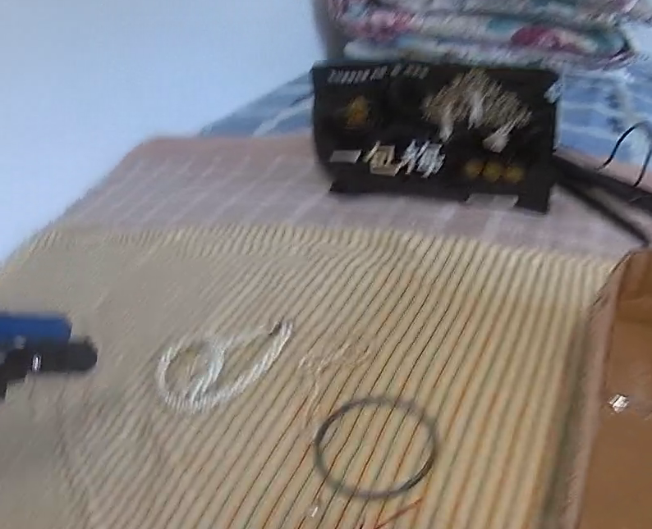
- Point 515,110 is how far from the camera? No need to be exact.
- 43 centimeters
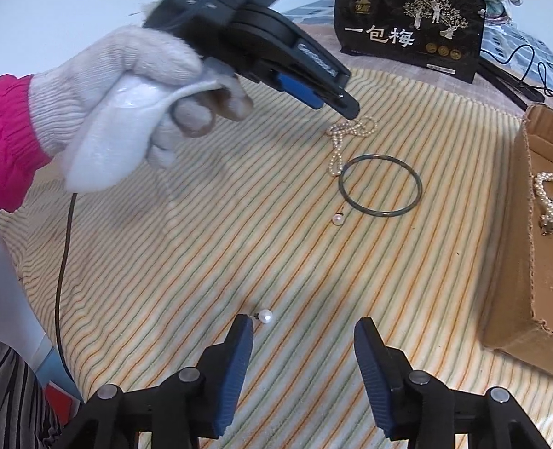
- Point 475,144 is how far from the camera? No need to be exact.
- 24 centimeters
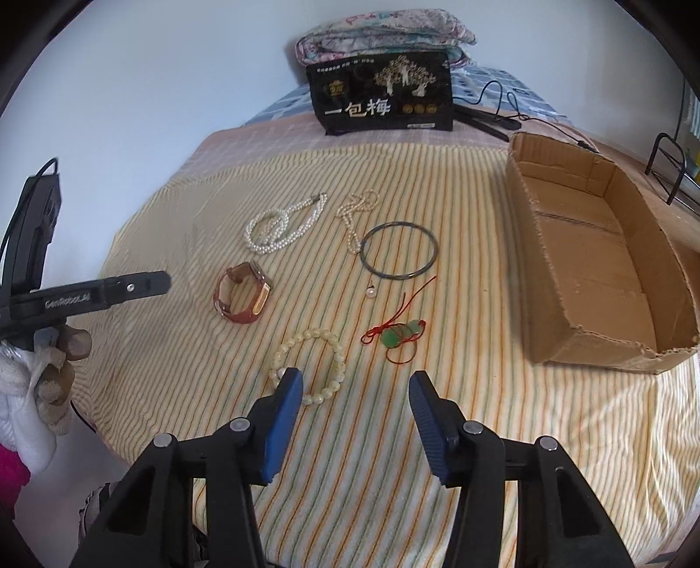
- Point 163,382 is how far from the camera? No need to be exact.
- 21 centimeters
